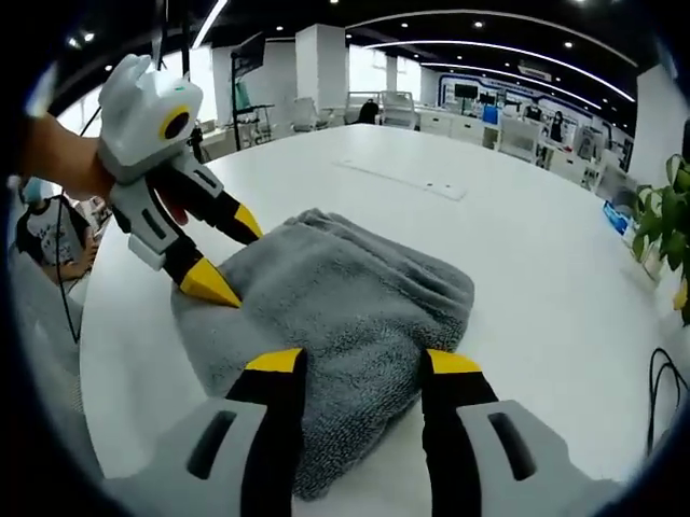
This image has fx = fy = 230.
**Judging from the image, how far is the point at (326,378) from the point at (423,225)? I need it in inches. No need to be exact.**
8 inches

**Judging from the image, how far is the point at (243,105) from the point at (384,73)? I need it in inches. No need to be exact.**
210 inches

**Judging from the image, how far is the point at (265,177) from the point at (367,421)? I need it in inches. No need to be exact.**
18 inches

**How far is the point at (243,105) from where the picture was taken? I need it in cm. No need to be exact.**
141 centimetres

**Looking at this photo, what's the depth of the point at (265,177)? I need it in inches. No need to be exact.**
17 inches

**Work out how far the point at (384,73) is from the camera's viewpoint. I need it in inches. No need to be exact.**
191 inches

